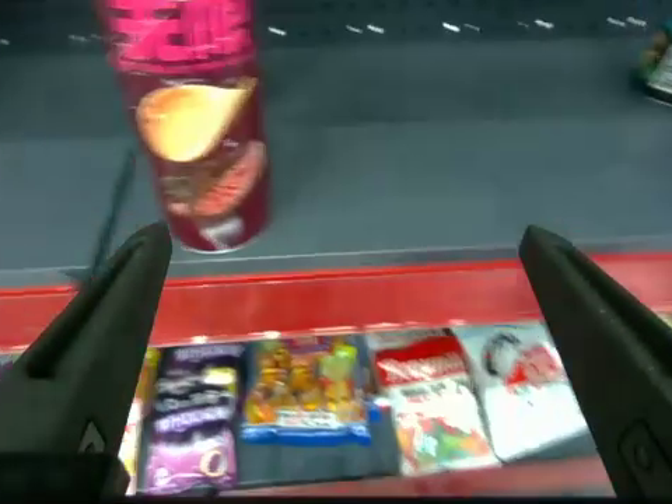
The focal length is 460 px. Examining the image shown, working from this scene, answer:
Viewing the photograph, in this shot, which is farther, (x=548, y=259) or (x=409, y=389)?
(x=409, y=389)

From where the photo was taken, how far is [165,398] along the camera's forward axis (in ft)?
1.930

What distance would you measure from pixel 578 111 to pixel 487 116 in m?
0.076

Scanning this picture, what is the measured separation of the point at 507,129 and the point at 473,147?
0.136ft

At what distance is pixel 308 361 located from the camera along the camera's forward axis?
2.005ft

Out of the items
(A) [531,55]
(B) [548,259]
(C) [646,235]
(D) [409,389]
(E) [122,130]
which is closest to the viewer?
(B) [548,259]

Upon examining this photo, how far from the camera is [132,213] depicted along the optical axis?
0.901 ft

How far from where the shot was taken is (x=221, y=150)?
8.28 inches

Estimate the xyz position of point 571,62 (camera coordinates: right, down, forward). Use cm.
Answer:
(22.1, -17.8, 44.0)

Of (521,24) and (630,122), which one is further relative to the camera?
(521,24)

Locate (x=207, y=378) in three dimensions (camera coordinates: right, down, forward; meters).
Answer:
(-0.171, 0.170, 0.602)

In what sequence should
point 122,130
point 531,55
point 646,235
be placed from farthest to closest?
point 531,55 > point 122,130 > point 646,235

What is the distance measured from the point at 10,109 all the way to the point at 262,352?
1.293 feet

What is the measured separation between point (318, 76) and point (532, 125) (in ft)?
0.609

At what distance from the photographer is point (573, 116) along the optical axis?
0.375m

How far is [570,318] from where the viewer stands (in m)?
0.108

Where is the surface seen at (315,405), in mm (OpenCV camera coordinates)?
(-25, 195, 576)

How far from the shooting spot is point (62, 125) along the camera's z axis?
0.344 metres

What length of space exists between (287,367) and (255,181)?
41.4 cm

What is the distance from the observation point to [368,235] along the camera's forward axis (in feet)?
0.875

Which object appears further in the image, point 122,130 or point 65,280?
point 122,130

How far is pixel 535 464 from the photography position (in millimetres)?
586

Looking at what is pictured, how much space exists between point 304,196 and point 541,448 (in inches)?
19.83
